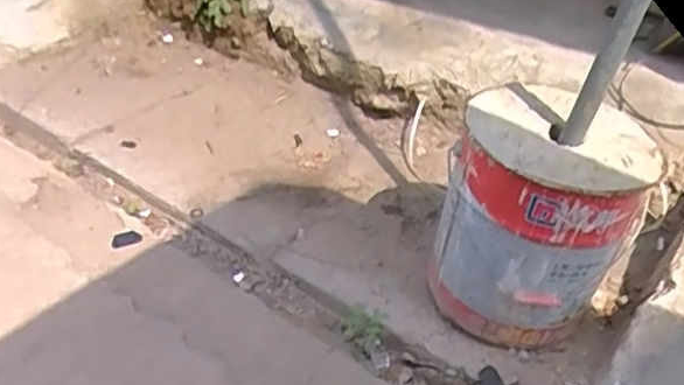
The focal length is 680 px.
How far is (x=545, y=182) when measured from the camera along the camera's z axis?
3.013 ft

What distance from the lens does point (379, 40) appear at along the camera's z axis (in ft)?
5.556

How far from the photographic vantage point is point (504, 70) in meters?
1.563

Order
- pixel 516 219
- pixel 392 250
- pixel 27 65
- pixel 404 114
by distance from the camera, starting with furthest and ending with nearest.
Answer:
pixel 27 65
pixel 404 114
pixel 392 250
pixel 516 219

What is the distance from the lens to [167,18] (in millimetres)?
1931

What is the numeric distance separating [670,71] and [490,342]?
81.3 centimetres

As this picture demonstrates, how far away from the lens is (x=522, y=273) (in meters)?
1.012

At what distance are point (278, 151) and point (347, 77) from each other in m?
0.273

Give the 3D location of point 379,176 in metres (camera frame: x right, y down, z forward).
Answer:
(0.085, -0.035, 1.524)

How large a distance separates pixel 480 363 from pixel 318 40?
3.182ft

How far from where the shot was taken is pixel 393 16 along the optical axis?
1725 mm

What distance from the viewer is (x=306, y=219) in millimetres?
1388

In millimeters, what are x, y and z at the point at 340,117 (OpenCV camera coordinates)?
(-4, -190, 1720)

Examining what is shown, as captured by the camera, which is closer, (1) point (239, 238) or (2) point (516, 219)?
(2) point (516, 219)

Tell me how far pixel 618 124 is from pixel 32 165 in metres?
1.231

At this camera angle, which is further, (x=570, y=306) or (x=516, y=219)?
(x=570, y=306)

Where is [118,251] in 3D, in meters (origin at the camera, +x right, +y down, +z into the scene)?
(-0.428, 0.113, 1.305)

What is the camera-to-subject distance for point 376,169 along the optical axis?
154.5 centimetres

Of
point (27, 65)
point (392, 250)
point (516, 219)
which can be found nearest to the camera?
point (516, 219)

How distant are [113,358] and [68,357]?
68 mm

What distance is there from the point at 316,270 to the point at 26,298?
512mm

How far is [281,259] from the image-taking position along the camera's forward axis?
130.5cm
